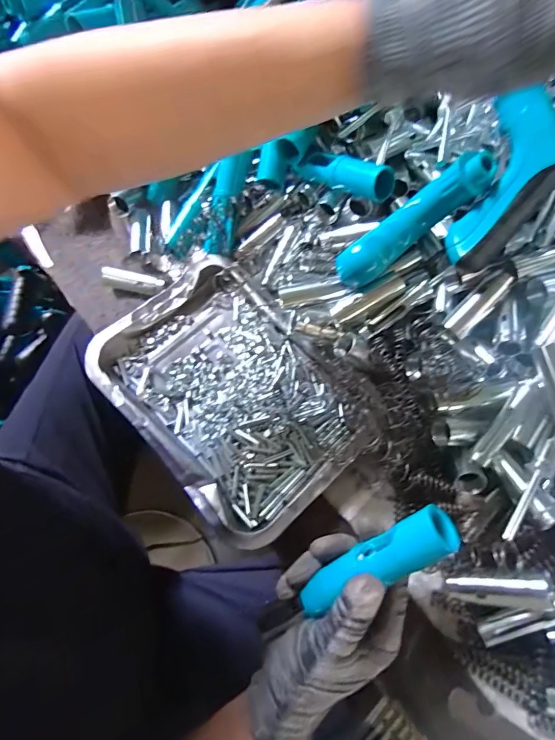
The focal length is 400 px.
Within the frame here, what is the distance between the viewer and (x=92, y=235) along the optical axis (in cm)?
50.4

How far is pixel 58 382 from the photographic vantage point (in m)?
0.59

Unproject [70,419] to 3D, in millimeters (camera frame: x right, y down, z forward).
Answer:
(-289, 68, 596)

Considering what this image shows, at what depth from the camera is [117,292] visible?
466mm

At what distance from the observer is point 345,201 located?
38.5 cm

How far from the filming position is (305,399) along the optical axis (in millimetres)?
385

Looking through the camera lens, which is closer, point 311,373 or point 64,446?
point 311,373

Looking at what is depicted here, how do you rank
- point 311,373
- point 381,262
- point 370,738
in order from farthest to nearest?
point 370,738, point 311,373, point 381,262

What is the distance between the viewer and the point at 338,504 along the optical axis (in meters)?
0.36

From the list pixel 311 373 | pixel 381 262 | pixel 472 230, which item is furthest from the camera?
pixel 311 373

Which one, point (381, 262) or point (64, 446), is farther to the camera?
point (64, 446)

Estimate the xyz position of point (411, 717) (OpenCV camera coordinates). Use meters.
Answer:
(0.103, 0.261, 0.304)

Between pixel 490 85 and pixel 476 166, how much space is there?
0.441 ft

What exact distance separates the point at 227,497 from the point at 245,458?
0.04m

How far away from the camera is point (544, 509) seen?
27.7cm

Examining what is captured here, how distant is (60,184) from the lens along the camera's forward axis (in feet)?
0.83

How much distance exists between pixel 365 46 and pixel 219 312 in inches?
11.80

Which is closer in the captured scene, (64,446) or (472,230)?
(472,230)

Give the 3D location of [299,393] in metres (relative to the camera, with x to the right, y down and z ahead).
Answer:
(0.024, 0.022, 0.390)

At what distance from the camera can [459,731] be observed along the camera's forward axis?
293mm

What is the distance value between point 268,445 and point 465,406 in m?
0.18

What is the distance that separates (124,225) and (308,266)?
242 millimetres

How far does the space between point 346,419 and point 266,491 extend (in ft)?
0.32
